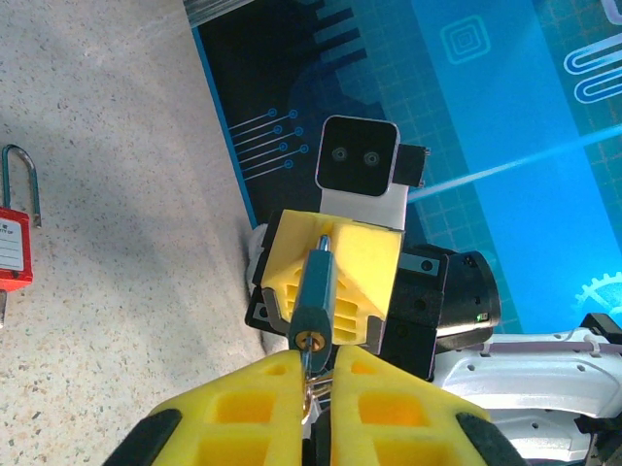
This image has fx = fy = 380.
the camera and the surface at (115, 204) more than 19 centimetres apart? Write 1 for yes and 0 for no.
1

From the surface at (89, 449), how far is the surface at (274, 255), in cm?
Approximately 21.0 centimetres.

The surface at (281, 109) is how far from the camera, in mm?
The depth is 757 millimetres.

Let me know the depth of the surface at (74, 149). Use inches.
Close to 12.5 inches.

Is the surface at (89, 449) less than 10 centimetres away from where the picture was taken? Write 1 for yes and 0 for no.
0

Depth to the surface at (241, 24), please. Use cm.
Roughly 77.1 centimetres from the viewpoint.

